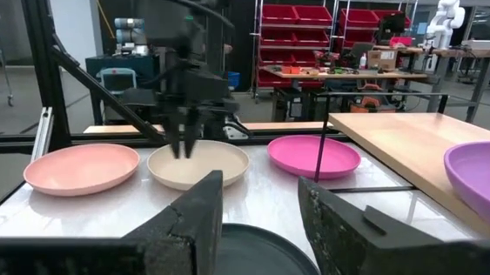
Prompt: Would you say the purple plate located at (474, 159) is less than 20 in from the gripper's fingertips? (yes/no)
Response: yes

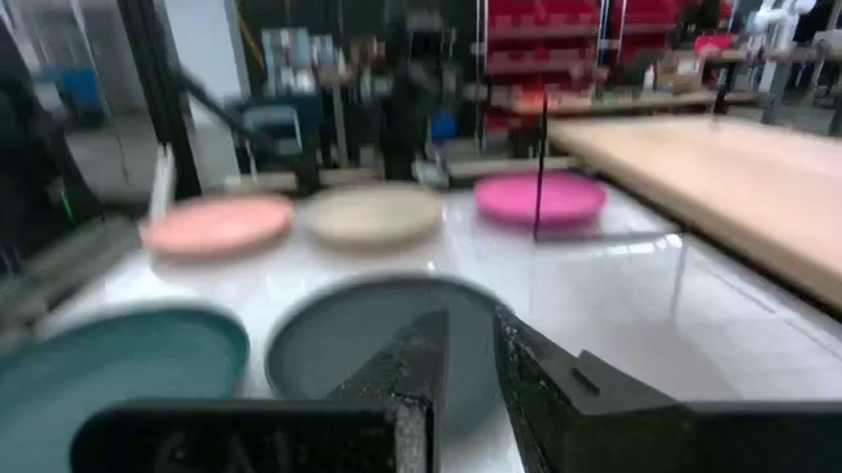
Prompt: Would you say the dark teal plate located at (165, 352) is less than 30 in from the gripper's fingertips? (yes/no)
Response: yes

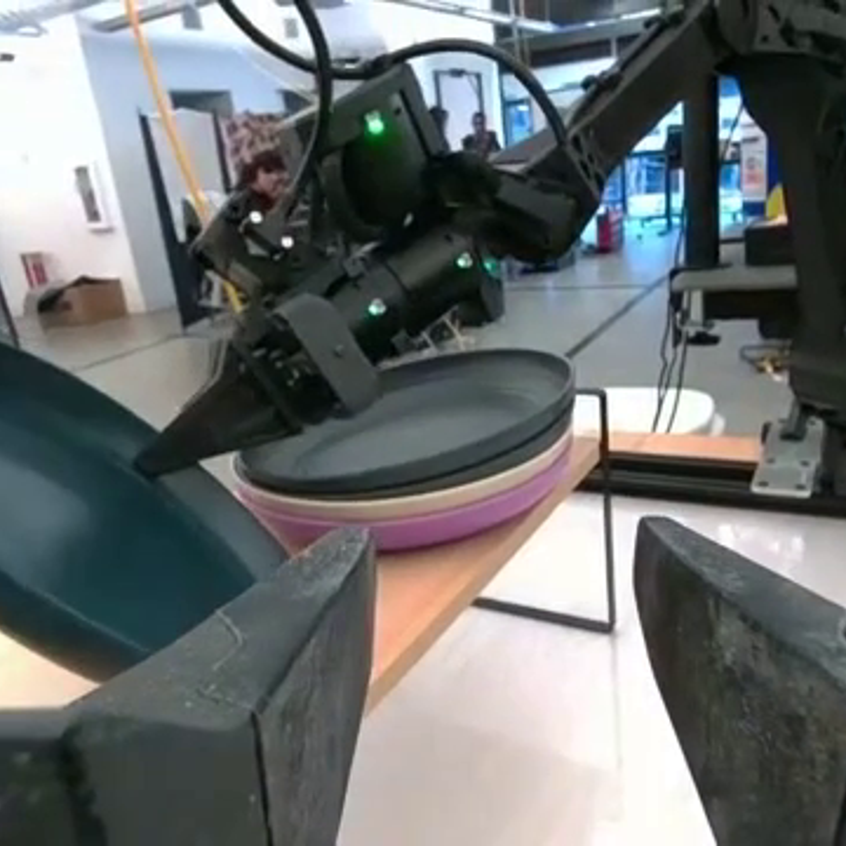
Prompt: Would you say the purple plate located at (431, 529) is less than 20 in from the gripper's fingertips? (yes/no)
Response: yes

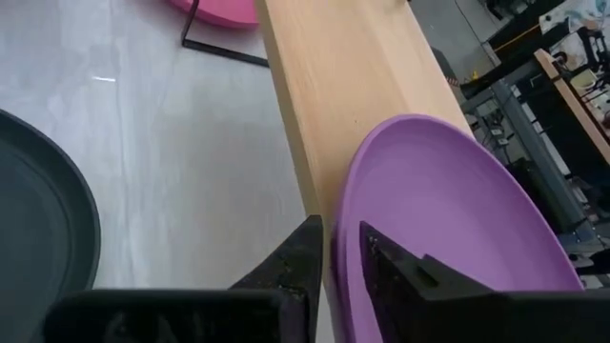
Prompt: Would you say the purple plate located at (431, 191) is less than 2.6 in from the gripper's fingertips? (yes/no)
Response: no

